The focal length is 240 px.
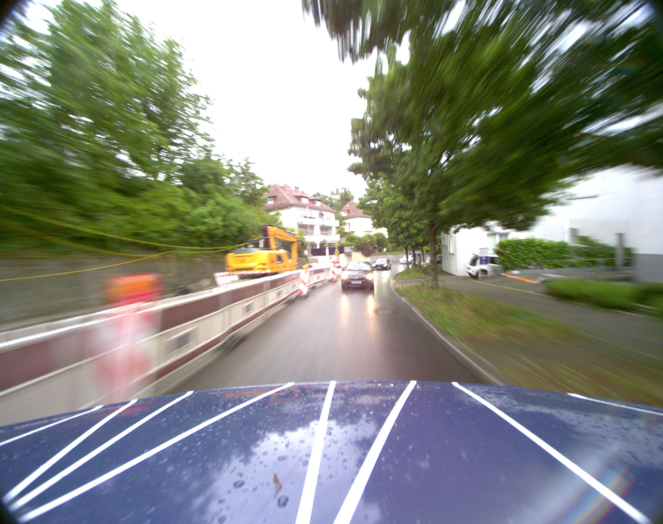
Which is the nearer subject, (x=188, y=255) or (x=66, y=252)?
(x=66, y=252)

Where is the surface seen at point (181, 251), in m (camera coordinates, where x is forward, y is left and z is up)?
(14.58, 9.11, 0.61)

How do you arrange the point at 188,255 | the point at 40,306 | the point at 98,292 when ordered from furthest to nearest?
1. the point at 188,255
2. the point at 98,292
3. the point at 40,306

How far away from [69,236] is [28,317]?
3.26m

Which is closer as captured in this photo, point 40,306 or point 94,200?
point 40,306

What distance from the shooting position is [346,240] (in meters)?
57.3

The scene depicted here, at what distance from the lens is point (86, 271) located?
368 inches

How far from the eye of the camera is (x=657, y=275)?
748 cm

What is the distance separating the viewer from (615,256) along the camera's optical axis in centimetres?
1091

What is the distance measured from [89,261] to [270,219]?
1768 cm

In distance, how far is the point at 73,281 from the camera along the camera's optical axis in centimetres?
884

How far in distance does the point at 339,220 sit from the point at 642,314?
4233 centimetres

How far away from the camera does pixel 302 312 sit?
7.52 meters

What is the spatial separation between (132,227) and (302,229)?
27971 millimetres

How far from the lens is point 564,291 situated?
677 centimetres

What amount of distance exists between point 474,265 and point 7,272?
1894cm

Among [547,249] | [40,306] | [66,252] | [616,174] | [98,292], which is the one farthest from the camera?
[547,249]

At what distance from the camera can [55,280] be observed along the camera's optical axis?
8.38 m

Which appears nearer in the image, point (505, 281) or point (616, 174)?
point (616, 174)

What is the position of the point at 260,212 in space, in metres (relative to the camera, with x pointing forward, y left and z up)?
(25.62, 7.62, 5.34)

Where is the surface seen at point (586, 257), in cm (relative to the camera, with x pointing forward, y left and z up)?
(1131, -1225, 19)

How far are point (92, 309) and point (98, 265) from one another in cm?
184

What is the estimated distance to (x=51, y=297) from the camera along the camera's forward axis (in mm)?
8164
